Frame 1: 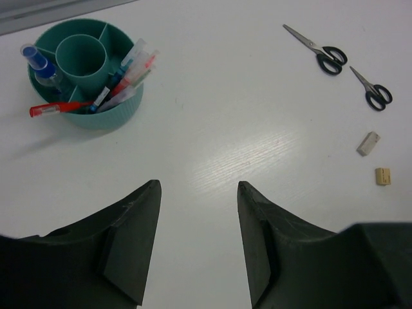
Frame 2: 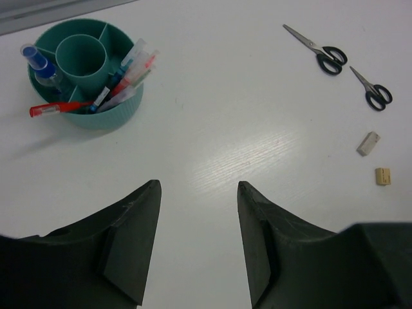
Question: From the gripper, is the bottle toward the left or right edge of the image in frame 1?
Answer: left

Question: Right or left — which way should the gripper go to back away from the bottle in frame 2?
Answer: right

